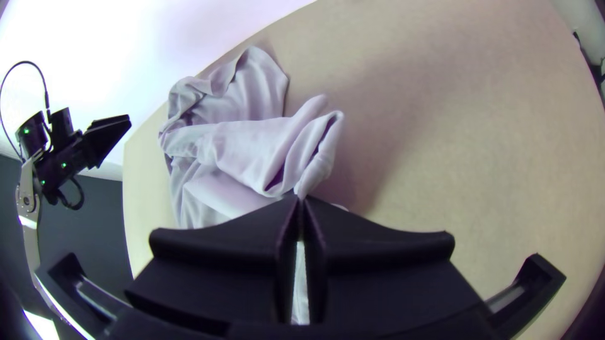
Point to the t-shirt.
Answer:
(239,152)

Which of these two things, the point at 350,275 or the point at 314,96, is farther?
the point at 314,96

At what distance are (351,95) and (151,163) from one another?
50.0 centimetres

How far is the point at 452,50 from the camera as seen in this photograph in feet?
0.574

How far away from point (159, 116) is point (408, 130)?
55.0 centimetres

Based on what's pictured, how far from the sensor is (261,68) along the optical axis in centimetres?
29.8

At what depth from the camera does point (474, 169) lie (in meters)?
0.151

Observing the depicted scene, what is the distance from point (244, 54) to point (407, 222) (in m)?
0.318

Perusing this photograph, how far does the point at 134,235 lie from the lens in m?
0.488

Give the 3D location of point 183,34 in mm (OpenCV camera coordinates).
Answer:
(-216, -200, 316)

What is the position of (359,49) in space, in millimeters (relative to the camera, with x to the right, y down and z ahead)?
(68, -111, 231)

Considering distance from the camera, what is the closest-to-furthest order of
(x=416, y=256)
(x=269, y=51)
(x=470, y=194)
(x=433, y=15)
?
(x=416, y=256), (x=470, y=194), (x=433, y=15), (x=269, y=51)

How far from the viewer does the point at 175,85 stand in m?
0.324

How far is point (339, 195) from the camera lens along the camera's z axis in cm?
21.4

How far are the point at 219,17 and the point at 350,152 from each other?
1.006ft

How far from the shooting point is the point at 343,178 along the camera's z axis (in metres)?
0.215

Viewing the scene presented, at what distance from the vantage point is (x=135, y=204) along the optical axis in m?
0.492

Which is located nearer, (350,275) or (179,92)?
(350,275)
